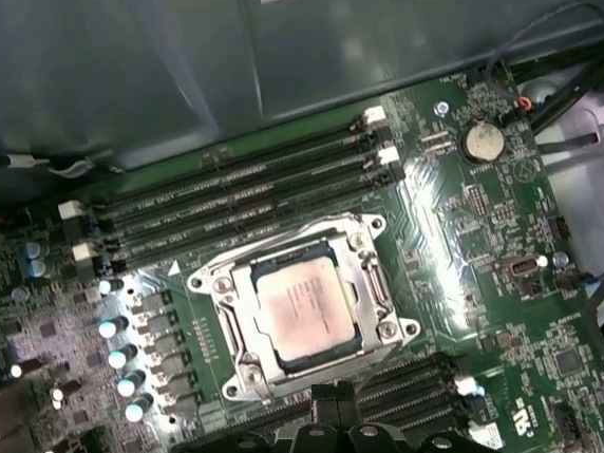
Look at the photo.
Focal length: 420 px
Where along the depth axis is the thin metal lever at (380,285), counting from the camera? [cm] A rough figure will do. Just the number. Answer: 20
Tell me if the cpu cover at (291,251) is nearer to the camera than 50 centimetres. Answer: yes
How far off is the point at (490,341) from whoever took this picture? [cm] A rough figure will do. Just the number. Answer: 21
Can you tell me whether the point at (551,306) or the point at (91,91) is closer to the camera? Answer: point at (91,91)
Would you say the point at (30,370) or the point at (114,22) is farther from the camera? Answer: point at (30,370)
